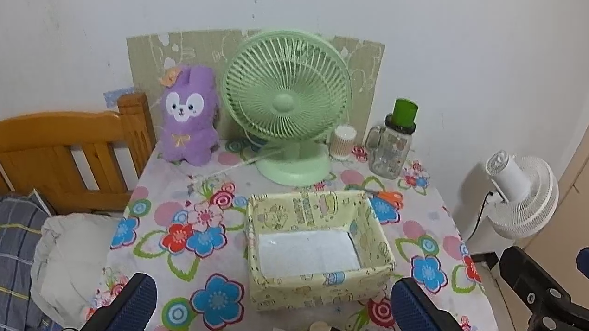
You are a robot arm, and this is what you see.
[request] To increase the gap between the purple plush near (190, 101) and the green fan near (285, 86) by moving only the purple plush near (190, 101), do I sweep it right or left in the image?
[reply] Left.
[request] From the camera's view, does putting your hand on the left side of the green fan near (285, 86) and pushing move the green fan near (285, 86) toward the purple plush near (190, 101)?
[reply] No.
